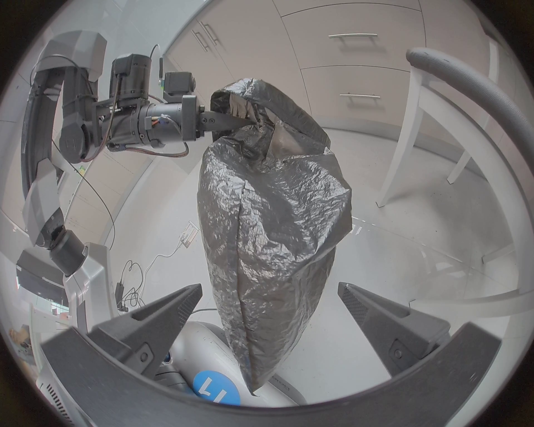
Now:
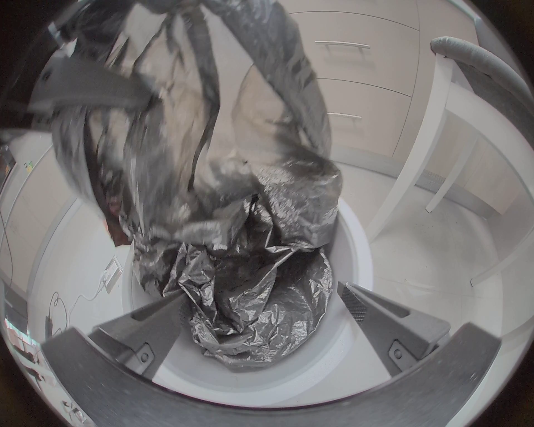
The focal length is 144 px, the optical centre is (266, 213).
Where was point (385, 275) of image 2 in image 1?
[395, 230]
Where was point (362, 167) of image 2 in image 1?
[389, 138]
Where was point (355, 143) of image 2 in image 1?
[378, 119]
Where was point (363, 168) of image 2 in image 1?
[390, 139]
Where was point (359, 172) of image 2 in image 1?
[385, 143]
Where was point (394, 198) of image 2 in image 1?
[393, 169]
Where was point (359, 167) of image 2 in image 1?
[387, 138]
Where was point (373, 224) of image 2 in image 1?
[384, 189]
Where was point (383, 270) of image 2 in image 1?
[394, 226]
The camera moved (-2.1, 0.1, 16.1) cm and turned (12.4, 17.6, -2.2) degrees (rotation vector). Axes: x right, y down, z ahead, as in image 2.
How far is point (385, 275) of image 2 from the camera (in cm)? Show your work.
Match in image 1: (395, 230)
Lens distortion: too large to triangulate
Depth ≈ 27.9 cm
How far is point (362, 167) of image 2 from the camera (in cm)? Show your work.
Match in image 1: (389, 138)
Lens distortion: too large to triangulate
Depth ≈ 52.8 cm
